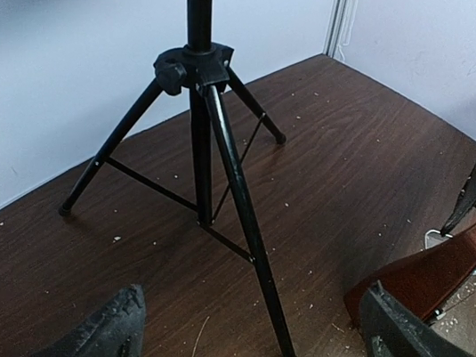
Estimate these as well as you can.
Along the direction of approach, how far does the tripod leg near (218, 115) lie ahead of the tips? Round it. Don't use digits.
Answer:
Fifteen centimetres.
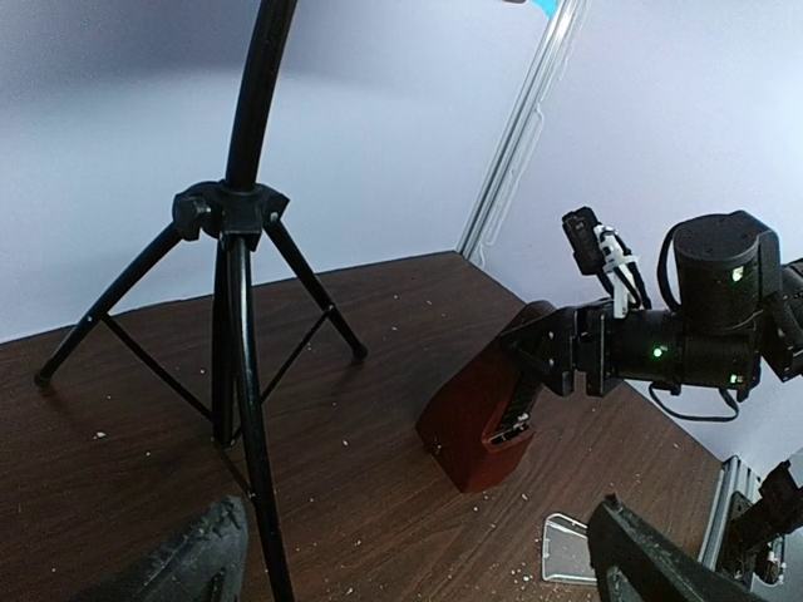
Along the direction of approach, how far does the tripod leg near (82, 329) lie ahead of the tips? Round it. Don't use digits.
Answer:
Eighteen centimetres.
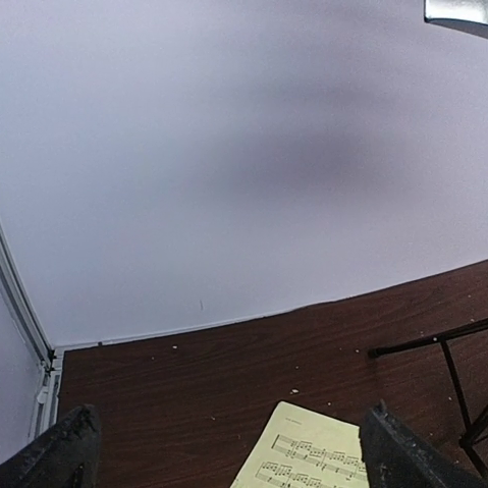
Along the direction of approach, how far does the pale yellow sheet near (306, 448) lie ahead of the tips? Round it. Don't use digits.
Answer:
Nineteen centimetres.
